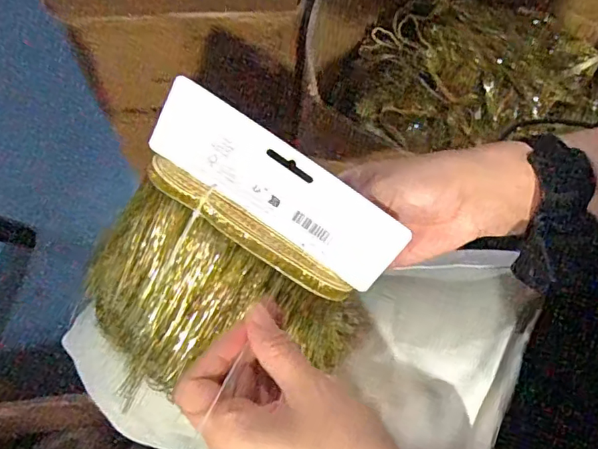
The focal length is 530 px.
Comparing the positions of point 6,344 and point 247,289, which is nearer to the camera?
point 247,289

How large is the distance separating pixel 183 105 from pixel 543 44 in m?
0.88

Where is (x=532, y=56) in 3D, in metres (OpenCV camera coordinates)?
(0.424, -0.306, 0.967)

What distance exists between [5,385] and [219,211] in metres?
0.80

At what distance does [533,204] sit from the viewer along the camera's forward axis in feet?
1.13

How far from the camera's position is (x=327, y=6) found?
0.90 m

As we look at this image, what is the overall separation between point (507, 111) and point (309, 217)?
663 mm

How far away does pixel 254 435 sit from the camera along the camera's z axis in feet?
0.82

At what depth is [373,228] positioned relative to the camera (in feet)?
1.04

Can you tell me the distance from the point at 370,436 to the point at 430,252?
0.14m

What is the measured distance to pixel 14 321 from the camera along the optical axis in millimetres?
952

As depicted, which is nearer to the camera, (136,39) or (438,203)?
(438,203)

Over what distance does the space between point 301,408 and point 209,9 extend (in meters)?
0.60

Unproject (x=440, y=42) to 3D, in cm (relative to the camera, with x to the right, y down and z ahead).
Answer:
(23.6, -30.2, 88.6)

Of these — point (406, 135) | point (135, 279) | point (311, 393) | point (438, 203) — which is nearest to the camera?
point (311, 393)

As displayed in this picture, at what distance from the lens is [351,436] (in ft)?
0.83

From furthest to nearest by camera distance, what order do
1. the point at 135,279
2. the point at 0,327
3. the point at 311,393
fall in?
the point at 0,327
the point at 135,279
the point at 311,393

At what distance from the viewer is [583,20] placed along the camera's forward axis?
37.73 inches

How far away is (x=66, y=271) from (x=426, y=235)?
2.791 ft

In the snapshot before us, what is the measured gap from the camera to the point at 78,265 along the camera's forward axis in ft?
3.35

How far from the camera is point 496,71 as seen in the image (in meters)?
0.90

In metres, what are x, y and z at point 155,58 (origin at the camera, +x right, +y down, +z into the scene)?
(-0.209, -0.243, 0.779)
